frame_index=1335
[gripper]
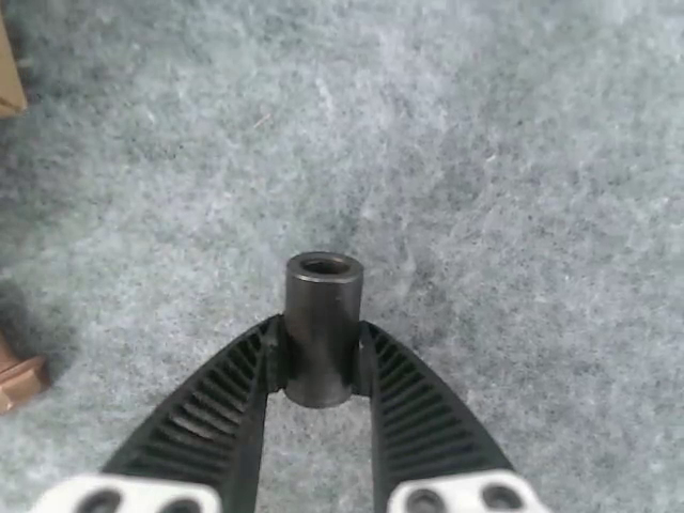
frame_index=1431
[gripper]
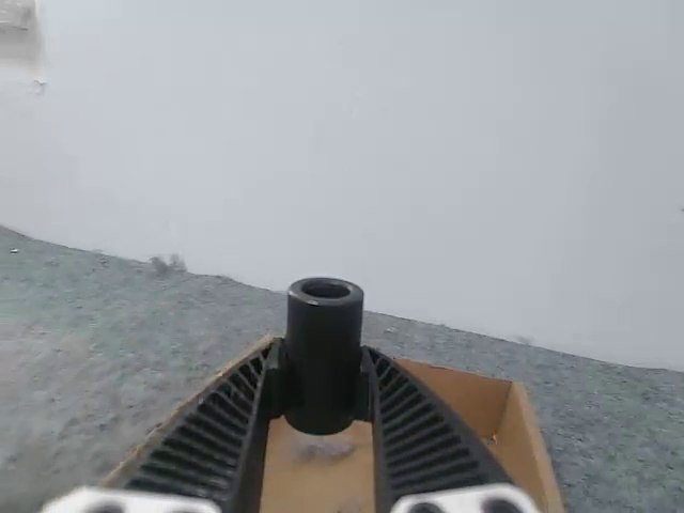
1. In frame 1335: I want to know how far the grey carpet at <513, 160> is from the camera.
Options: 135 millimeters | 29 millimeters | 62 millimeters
135 millimeters
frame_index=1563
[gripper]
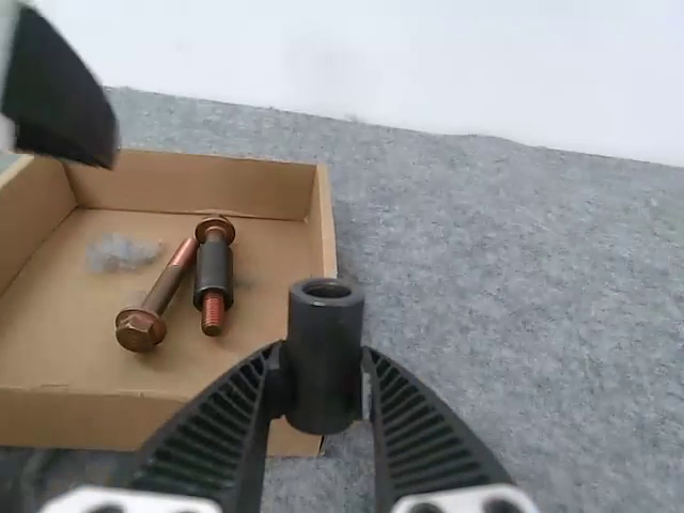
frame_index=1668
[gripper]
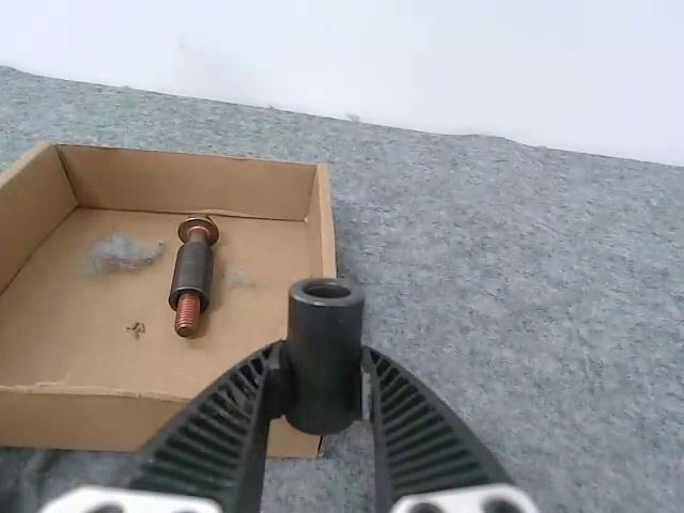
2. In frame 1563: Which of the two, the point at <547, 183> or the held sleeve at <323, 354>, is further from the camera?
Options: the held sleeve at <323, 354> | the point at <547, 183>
the point at <547, 183>
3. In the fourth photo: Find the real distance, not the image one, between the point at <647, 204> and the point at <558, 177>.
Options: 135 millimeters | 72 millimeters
72 millimeters
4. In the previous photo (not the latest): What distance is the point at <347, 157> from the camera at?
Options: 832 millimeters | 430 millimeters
430 millimeters
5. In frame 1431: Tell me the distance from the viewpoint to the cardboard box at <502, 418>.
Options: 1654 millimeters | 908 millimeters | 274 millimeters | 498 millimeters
274 millimeters
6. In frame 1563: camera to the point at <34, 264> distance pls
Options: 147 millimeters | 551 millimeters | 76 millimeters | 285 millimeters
285 millimeters
